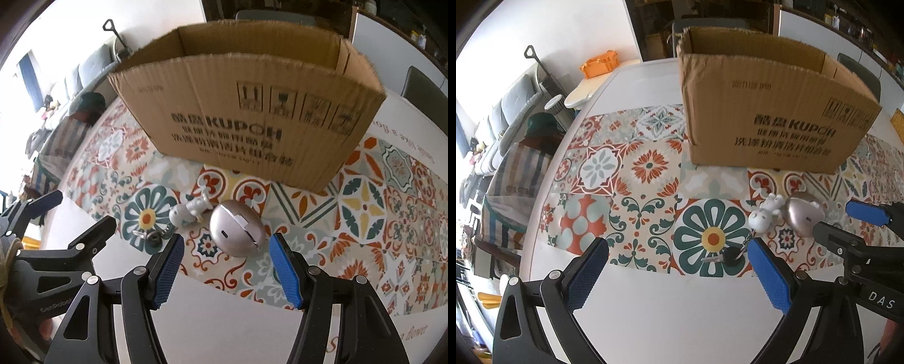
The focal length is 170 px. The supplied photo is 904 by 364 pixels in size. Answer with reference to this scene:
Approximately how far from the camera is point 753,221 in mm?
169

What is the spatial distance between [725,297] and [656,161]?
201 millimetres

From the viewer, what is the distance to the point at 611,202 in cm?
22.7

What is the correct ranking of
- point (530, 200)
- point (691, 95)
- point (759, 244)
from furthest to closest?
1. point (530, 200)
2. point (691, 95)
3. point (759, 244)

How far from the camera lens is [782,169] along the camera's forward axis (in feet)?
0.698

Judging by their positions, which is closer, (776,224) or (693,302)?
(693,302)

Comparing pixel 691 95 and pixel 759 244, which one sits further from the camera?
pixel 691 95

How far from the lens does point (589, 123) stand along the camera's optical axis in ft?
1.081

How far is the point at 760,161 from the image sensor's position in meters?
0.207

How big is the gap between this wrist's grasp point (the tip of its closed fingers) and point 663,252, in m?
0.070

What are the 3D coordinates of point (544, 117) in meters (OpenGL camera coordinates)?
(-0.339, 0.184, -0.309)

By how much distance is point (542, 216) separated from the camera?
0.765ft

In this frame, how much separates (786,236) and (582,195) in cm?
29.3

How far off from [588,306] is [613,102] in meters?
0.409

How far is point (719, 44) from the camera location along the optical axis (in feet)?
0.591

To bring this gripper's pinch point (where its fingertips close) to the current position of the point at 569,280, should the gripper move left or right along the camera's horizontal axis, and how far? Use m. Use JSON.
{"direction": "left", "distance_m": 0.051}

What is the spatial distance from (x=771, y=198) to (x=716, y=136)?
0.095m

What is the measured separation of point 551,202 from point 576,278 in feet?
0.831

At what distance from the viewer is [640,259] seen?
18.7 centimetres

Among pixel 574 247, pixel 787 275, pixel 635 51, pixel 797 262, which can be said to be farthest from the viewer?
pixel 635 51

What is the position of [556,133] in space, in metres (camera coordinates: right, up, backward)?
(-0.318, 0.149, -0.350)

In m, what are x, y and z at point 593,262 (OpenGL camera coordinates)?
(-0.049, -0.042, -0.085)

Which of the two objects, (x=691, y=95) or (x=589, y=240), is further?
(x=589, y=240)

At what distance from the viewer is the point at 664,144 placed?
261 mm

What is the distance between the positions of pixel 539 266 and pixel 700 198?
0.280 metres

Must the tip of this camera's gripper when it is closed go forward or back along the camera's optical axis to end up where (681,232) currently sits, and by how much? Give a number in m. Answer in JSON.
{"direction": "forward", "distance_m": 0.066}

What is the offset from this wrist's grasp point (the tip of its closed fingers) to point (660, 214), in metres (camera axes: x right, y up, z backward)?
(-0.022, 0.006, -0.080)
